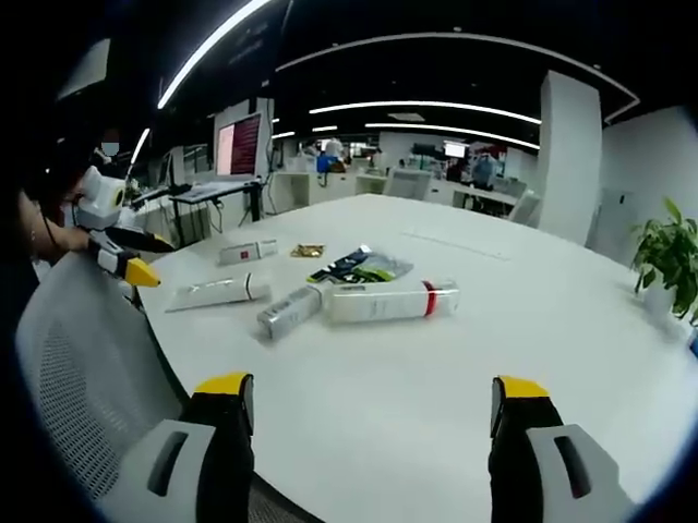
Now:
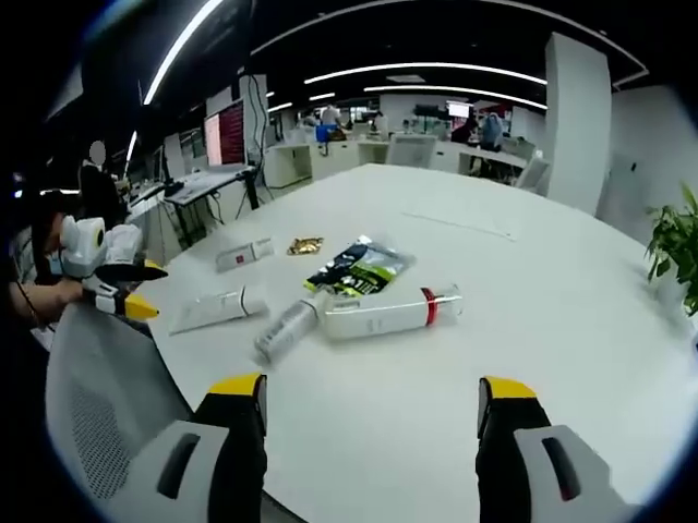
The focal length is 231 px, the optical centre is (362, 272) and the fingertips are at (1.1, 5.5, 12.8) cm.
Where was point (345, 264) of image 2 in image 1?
[346, 266]
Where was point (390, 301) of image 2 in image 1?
[393, 289]
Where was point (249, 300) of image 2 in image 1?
[254, 284]
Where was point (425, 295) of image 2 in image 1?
[426, 287]
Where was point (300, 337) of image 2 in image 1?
[303, 318]
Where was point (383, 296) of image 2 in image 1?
[386, 285]
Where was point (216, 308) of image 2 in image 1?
[219, 291]
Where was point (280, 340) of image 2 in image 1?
[285, 316]
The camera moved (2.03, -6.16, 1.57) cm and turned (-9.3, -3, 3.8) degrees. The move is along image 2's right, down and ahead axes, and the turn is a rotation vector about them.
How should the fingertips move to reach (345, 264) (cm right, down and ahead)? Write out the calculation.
Same point in image 1: (346, 266)
Lens distortion: small
Without the rotation = (346, 266) rotated by (9.3, 3, -3.8) degrees = (356, 229)
Shift in y = 229 - 264 = -35 px
Pixels from centre = 229 - 272 = -43 px
Depth = (focal length * move down - pixels from centre * move ahead) / shift = (231 * (-6.16) - (-43) * 1.57) / (-35) = (-1422.96 - (-67.51)) / (-35) = -1355.45 / (-35) = 38.7 cm
Right of the camera = (x - centre x) * depth / focal length = (345 - 362) * 38.7 / 231 = -2.8 cm
Down from the camera = (y - centre y) * depth / focal length = (264 - 272) * 38.7 / 231 = -1.3 cm
Offset = (right, down, depth) - fingertips = (-2.8, -1.3, 38.7) - (1.1, 5.5, 12.8) = (-3.9, -6.8, 25.9) cm
Is that point where the fingertips would close? no
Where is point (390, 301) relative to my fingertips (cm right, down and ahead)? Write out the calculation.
Same point in image 1: (393, 289)
Lens distortion: small
Without the rotation = (393, 289) rotated by (9.3, 3, -3.8) degrees = (405, 249)
Shift in y = 249 - 301 = -52 px
Pixels from centre = 249 - 272 = -23 px
Depth = (focal length * move down - pixels from centre * move ahead) / shift = (231 * (-6.16) - (-23) * 1.57) / (-52) = (-1422.96 - (-36.11)) / (-52) = -1386.85 / (-52) = 26.7 cm
Right of the camera = (x - centre x) * depth / focal length = (390 - 362) * 26.7 / 231 = 3.2 cm
Down from the camera = (y - centre y) * depth / focal length = (301 - 272) * 26.7 / 231 = 3.4 cm
Offset = (right, down, depth) - fingertips = (3.2, 3.4, 26.7) - (1.1, 5.5, 12.8) = (2.1, -2.1, 13.9) cm
Is that point where the fingertips would close? no
